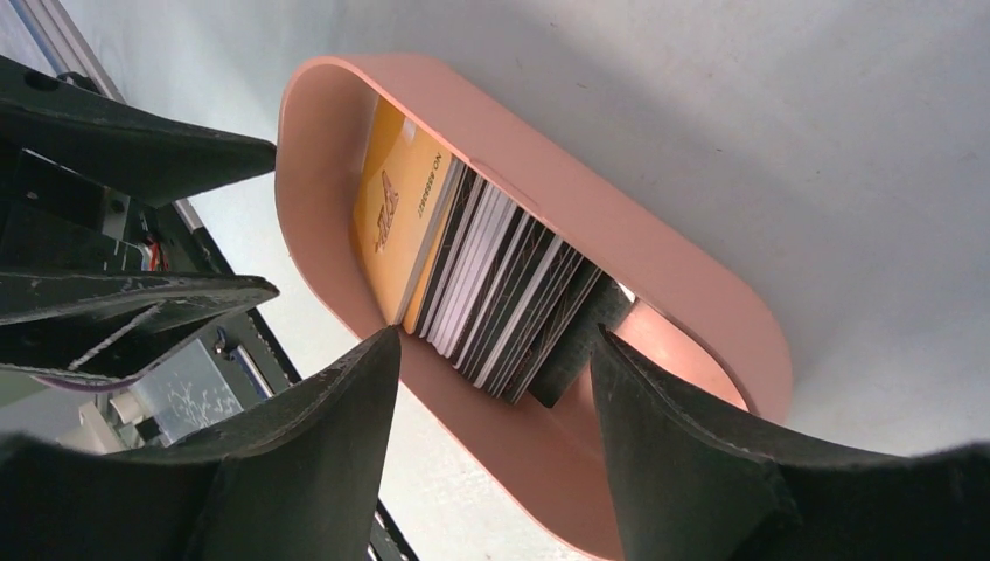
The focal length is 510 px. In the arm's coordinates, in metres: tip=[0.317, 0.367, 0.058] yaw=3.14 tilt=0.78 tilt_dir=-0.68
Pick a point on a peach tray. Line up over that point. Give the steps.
Peach tray: pixel (710, 336)
Spot straight below the gripper: (529, 313)
Offset right in the image ≈ 0.058 m
Offset up in the image ≈ 0.020 m, after correcting for the viewing angle (in raw pixels, the point is below the landing spot)
Image right, in the arm's axes = (cos(yaw), sin(yaw)) = (cos(3.14), sin(3.14)) = (-1.000, 0.002)
Image up, in the arm's axes = (-sin(yaw), cos(yaw)) = (-0.002, -1.000)
Move = offset right × image right + offset up × image up = 0.058 × (-1.000, 0.002) + 0.020 × (-0.002, -1.000) = (-0.058, -0.020) m
Goal = tip + move = (0.317, 0.367) + (-0.058, -0.020) = (0.259, 0.347) m
Length of the move = √((-0.058)² + (-0.020)²) = 0.061 m
Lined up before the move (within 0.02 m)? 0.061 ≥ 0.02, so no
